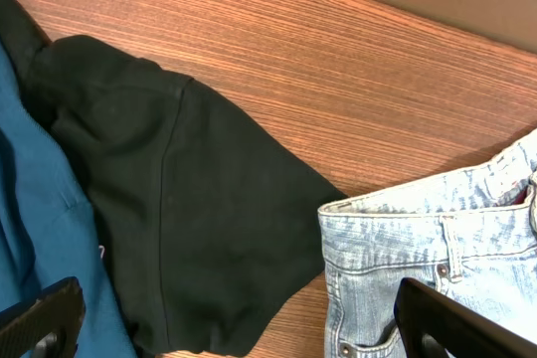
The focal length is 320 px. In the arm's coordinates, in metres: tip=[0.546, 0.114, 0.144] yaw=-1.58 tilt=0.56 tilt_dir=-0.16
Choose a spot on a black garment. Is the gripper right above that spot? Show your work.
Black garment: pixel (207, 198)
Spot straight below the gripper: (222, 244)
Offset right in the picture ≈ -0.011 m
Offset up in the picture ≈ 0.034 m
Picture right, in the arm's axes = (cos(yaw), sin(yaw)) = (cos(-1.58), sin(-1.58)) = (-0.009, -1.000)
Picture up, in the arm's axes = (-sin(yaw), cos(yaw)) = (1.000, -0.009)
Move = offset right × picture right + offset up × picture up = -0.011 × (-0.009, -1.000) + 0.034 × (1.000, -0.009) = (0.034, 0.011) m
New position = tip + move = (0.546, 0.114) + (0.034, 0.011) = (0.580, 0.125) m
Distance to move = √(0.034² + 0.011²) = 0.036 m
Lined up (within 0.02 m)? 0.036 ≥ 0.02, so no
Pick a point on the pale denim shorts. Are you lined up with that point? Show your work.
Pale denim shorts: pixel (442, 230)
Spot straight below the gripper: (222, 244)
Offset right in the picture ≈ 0.166 m
Offset up in the picture ≈ 0.012 m
Picture right, in the arm's axes = (cos(yaw), sin(yaw)) = (cos(-1.58), sin(-1.58)) = (-0.009, -1.000)
Picture up, in the arm's axes = (-sin(yaw), cos(yaw)) = (1.000, -0.009)
Move = offset right × picture right + offset up × picture up = 0.166 × (-0.009, -1.000) + 0.012 × (1.000, -0.009) = (0.011, -0.166) m
New position = tip + move = (0.546, 0.114) + (0.011, -0.166) = (0.557, -0.052) m
Distance to move = √(0.011² + (-0.166)²) = 0.166 m
Lined up (within 0.02 m)? 0.166 ≥ 0.02, so no
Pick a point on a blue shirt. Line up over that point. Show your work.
Blue shirt: pixel (10, 240)
Spot straight below the gripper: (222, 244)
Offset right in the picture ≈ -0.141 m
Offset up in the picture ≈ 0.004 m
Picture right, in the arm's axes = (cos(yaw), sin(yaw)) = (cos(-1.58), sin(-1.58)) = (-0.009, -1.000)
Picture up, in the arm's axes = (-sin(yaw), cos(yaw)) = (1.000, -0.009)
Move = offset right × picture right + offset up × picture up = -0.141 × (-0.009, -1.000) + 0.004 × (1.000, -0.009) = (0.005, 0.141) m
New position = tip + move = (0.546, 0.114) + (0.005, 0.141) = (0.551, 0.255) m
Distance to move = √(0.005² + 0.141²) = 0.141 m
Lined up already (within 0.02 m)? 0.141 ≥ 0.02, so no
